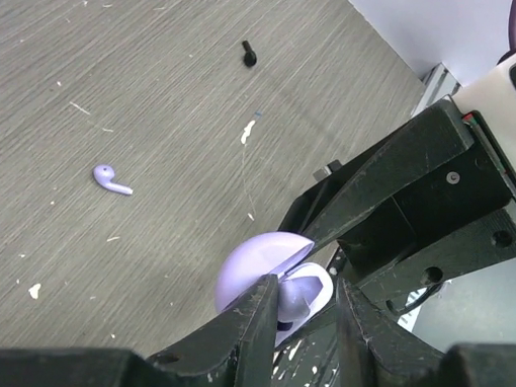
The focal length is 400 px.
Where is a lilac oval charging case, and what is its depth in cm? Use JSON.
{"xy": [273, 252], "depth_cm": 15.1}
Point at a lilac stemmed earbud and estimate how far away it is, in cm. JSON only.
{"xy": [102, 171], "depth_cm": 31.8}
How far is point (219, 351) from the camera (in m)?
0.08
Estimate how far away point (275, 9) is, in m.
0.47
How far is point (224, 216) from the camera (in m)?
0.38
